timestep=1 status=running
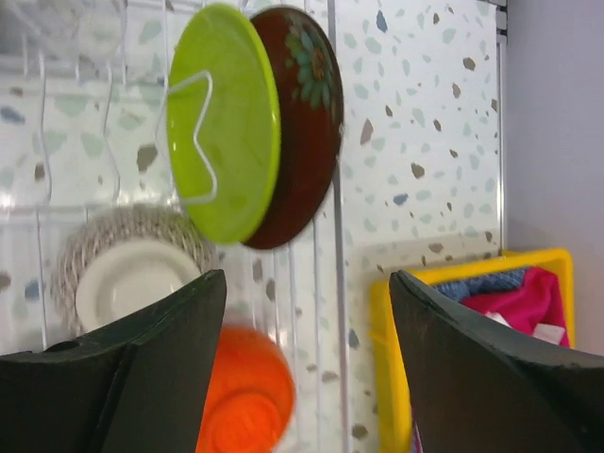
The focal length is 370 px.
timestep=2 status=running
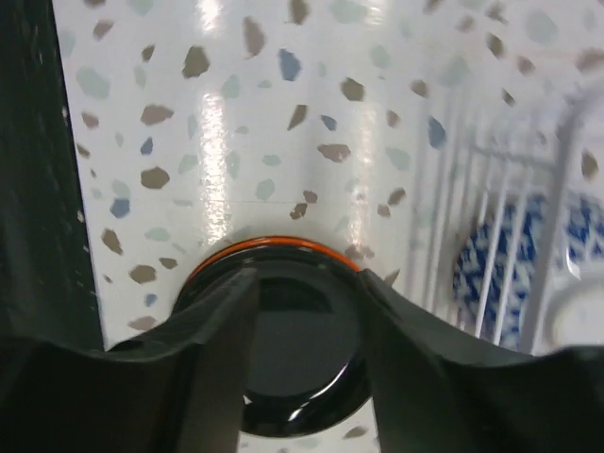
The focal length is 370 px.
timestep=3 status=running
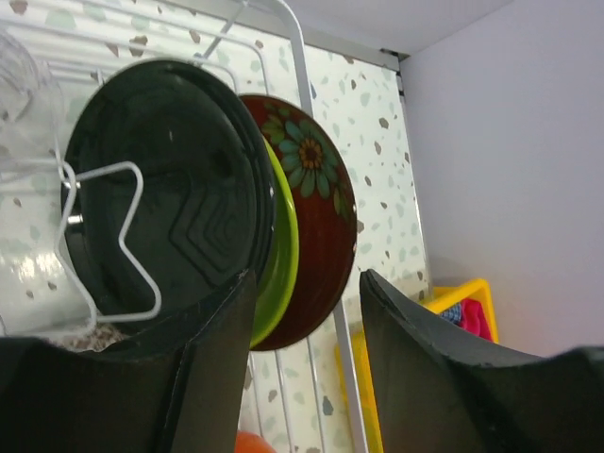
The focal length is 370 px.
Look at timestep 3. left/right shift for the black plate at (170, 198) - Left: 7cm
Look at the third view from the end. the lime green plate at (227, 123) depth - 22cm
